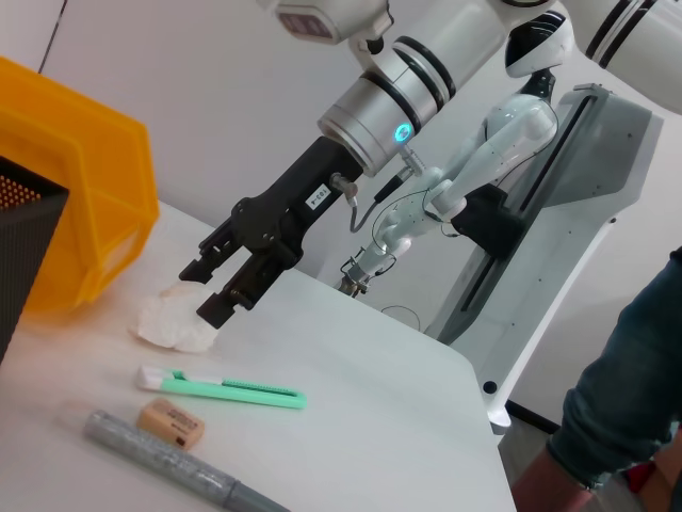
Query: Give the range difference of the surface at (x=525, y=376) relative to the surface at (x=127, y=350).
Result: 99 inches
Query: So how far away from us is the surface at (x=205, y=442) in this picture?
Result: 15 inches
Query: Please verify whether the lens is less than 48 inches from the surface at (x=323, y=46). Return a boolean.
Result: true
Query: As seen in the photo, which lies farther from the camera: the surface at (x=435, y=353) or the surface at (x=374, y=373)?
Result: the surface at (x=435, y=353)
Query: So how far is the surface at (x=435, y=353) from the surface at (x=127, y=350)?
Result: 15 inches
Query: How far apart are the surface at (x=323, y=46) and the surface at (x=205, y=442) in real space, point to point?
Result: 20 inches
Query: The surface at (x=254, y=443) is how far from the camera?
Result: 16 inches
